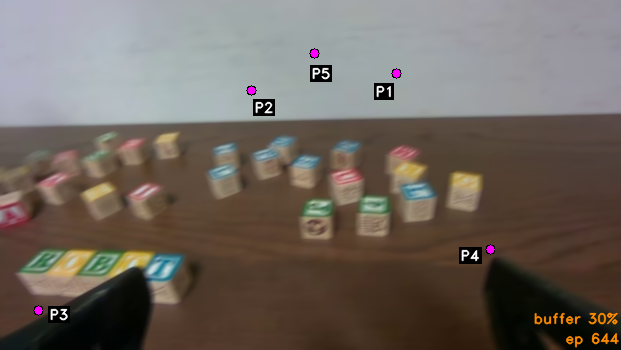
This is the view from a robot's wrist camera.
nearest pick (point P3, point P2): point P3
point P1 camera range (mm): 573
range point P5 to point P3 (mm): 500
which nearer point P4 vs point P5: point P4
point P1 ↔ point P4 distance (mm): 356
